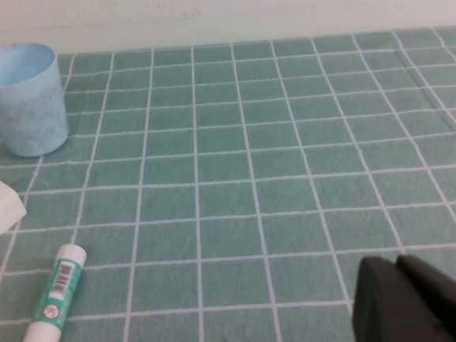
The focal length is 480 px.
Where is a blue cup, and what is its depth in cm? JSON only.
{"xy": [21, 100], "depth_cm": 40.2}
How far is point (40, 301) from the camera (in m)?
0.311
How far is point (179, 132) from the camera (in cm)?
46.3
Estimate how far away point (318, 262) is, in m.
0.342
